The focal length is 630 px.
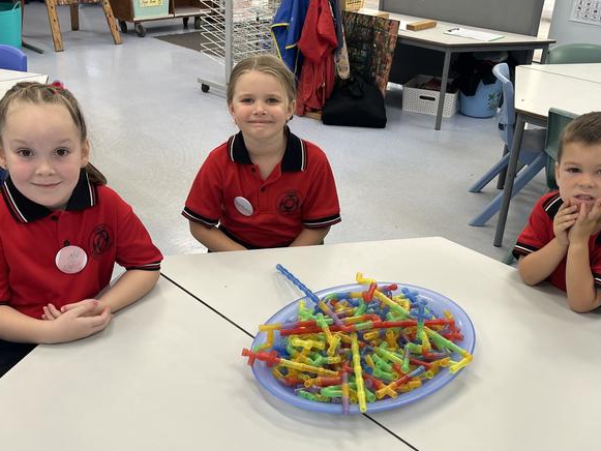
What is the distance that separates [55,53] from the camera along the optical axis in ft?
19.4

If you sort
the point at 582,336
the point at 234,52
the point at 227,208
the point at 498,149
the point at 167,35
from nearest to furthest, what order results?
the point at 582,336
the point at 227,208
the point at 498,149
the point at 234,52
the point at 167,35

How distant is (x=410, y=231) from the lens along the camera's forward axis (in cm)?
302

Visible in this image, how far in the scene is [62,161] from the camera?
46.7 inches

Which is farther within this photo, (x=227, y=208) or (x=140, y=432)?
(x=227, y=208)

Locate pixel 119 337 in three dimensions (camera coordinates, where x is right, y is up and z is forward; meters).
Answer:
(-0.32, -0.20, 1.12)

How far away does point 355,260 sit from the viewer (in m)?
1.39

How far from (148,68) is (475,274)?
15.9ft

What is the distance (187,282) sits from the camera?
1.30 metres

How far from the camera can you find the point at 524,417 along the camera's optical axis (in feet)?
3.13

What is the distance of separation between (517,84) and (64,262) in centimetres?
238

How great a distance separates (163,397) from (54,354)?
0.23m

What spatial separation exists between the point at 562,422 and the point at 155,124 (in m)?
3.77

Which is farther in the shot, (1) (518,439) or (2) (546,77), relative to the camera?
(2) (546,77)

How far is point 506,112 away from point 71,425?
95.6 inches

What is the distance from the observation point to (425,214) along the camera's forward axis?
319 cm

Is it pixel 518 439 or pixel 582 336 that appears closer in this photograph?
pixel 518 439

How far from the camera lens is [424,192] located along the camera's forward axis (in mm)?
3446

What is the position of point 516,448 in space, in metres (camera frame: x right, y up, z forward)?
(0.31, -0.32, 0.90)

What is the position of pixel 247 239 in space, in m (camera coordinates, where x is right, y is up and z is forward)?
(-0.15, -0.04, 1.81)

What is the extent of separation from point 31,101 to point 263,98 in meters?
0.59

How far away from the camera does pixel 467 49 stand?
4.28m

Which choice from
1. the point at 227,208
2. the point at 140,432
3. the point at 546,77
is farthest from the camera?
the point at 546,77
